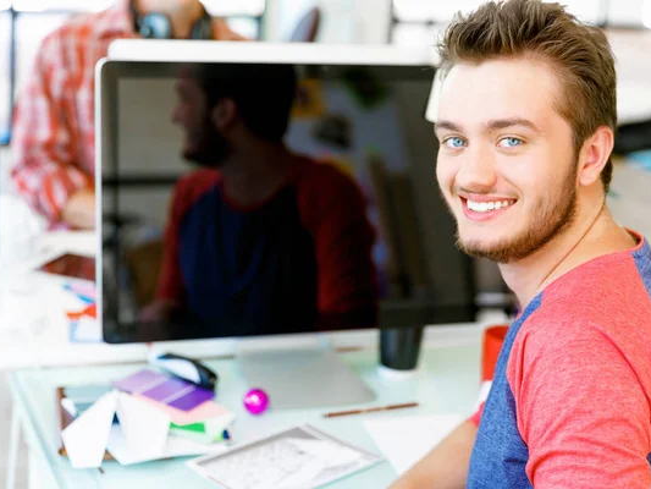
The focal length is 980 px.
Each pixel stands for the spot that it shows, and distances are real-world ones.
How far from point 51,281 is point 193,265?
1.67ft

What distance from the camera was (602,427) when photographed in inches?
33.4

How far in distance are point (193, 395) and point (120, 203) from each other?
311 mm

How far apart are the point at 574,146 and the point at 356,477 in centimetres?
55

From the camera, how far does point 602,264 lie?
3.35 ft

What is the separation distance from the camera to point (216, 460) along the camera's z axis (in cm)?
132

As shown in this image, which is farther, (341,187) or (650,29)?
(650,29)

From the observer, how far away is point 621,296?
969 mm

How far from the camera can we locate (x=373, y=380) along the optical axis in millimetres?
1648

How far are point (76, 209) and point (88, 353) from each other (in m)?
0.94

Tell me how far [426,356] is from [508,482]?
2.40 ft

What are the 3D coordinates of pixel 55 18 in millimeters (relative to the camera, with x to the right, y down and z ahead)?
(-1314, -1097, 4780)

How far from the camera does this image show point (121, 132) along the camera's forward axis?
1413 mm

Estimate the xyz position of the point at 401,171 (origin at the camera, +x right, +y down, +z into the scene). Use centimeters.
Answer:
(12, -12, 155)

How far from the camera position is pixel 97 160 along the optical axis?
1.41 m

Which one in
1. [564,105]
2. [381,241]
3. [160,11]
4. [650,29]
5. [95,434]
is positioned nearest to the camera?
[564,105]

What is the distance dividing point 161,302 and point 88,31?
1.64 m

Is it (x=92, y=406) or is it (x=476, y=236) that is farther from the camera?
(x=92, y=406)

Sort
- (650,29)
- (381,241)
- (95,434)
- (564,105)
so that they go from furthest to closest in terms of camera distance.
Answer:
(650,29) > (381,241) > (95,434) > (564,105)

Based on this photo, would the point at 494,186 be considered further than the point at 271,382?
No

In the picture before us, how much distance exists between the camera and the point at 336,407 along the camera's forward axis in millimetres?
1529

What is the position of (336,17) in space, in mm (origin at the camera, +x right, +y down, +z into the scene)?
(51, -1054, 4554)

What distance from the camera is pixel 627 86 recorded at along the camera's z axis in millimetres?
8776
